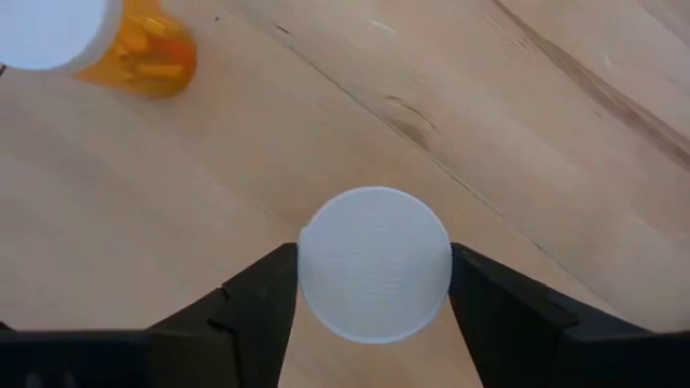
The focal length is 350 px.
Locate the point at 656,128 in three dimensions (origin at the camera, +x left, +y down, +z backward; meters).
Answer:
(-0.186, -0.040, -0.205)

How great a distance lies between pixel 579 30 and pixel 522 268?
14.4 cm

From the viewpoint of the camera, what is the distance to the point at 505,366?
0.07 metres

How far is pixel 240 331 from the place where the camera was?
61mm

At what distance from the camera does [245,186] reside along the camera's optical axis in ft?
0.55

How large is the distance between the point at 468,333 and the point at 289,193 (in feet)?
0.34

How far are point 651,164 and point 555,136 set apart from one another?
0.06m

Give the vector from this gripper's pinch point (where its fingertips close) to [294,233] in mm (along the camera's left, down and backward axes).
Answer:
(33, -1, -59)

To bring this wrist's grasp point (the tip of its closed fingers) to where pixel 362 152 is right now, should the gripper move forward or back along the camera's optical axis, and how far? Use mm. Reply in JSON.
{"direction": "forward", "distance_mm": 55}

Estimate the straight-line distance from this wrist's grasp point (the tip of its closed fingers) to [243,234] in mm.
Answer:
83

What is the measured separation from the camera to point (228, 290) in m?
0.07

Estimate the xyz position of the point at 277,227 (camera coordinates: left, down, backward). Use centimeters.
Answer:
(3.1, 1.5, -16.8)

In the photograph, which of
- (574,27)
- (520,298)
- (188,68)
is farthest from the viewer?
(574,27)

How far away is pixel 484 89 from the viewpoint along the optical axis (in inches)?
7.99

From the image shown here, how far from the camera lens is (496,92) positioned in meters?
0.20

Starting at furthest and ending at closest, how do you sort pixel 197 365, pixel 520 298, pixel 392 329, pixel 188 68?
1. pixel 188 68
2. pixel 392 329
3. pixel 520 298
4. pixel 197 365

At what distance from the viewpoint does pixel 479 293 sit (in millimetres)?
84

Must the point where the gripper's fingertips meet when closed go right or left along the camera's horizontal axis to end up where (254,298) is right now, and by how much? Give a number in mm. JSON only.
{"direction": "left", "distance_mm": 28}

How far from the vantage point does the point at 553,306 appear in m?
0.07

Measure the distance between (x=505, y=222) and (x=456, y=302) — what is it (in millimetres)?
86

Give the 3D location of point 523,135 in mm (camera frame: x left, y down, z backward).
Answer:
(-107, -36, -205)

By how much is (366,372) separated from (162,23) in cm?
18.5

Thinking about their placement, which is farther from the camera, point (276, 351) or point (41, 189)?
point (41, 189)

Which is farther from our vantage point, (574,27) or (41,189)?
(574,27)

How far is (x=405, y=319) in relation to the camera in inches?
3.86

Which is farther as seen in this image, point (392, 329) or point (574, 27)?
point (574, 27)

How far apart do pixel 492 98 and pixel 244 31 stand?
14.1cm
